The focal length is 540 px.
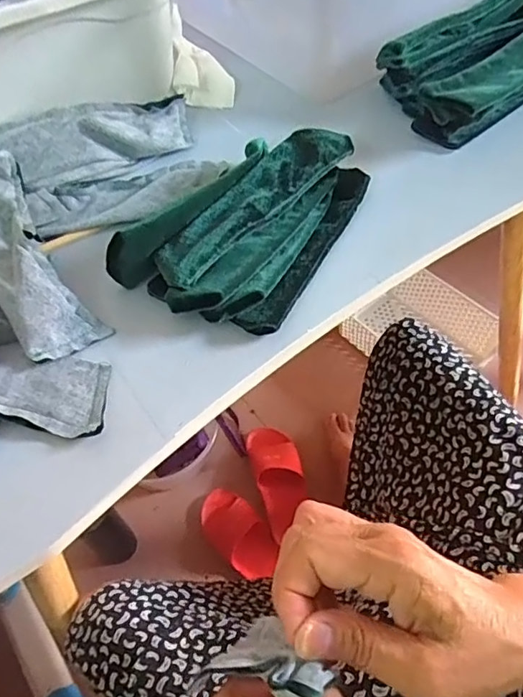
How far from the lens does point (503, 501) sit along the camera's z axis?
1.530ft

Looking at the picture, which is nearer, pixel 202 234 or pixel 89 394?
pixel 89 394

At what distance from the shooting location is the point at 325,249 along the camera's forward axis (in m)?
0.37

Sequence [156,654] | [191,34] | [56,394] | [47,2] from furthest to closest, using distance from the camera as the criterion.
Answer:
[191,34], [156,654], [47,2], [56,394]

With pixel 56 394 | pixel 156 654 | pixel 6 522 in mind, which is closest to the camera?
pixel 6 522

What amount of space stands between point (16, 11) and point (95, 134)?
0.312ft

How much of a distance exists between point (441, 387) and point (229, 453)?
519 mm

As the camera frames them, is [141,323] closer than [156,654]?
Yes

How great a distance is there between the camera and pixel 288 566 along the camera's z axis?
24.6 cm

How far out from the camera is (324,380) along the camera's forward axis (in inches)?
44.24

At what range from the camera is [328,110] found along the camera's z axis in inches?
18.90

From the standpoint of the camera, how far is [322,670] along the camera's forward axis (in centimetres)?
23.4

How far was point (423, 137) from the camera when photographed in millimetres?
444

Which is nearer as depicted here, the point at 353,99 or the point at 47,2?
the point at 47,2

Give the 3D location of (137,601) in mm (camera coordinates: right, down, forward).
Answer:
(-120, 244, 518)

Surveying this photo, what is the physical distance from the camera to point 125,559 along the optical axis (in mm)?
928

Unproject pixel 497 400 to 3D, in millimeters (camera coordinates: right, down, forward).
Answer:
(233, 52, 534)

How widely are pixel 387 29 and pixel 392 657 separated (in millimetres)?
684

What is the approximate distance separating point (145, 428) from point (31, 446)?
0.06 metres

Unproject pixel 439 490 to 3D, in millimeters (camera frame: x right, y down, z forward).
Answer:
(171, 137, 521)

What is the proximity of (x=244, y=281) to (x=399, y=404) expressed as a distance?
318 millimetres

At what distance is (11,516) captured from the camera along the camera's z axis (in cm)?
27.7

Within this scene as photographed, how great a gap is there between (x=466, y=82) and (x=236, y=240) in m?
0.25
